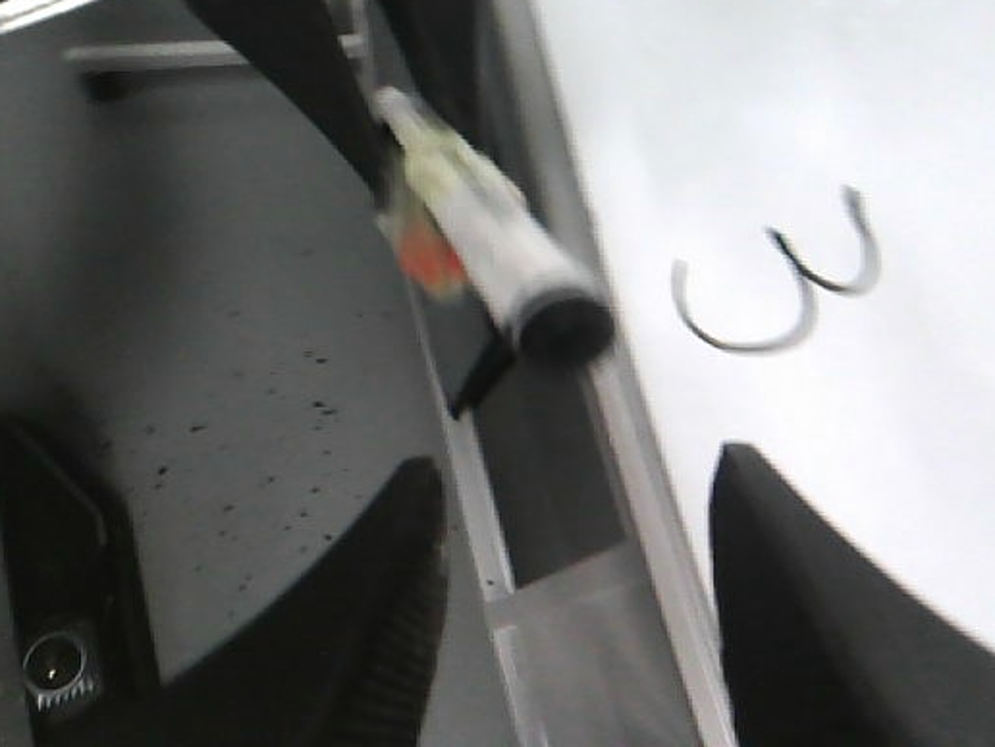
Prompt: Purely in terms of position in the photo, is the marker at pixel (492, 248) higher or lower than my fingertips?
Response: higher

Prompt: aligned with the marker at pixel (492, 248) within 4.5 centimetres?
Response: yes

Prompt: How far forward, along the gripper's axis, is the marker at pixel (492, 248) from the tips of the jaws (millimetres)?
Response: about 40 millimetres

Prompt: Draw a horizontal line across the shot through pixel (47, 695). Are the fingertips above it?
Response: yes

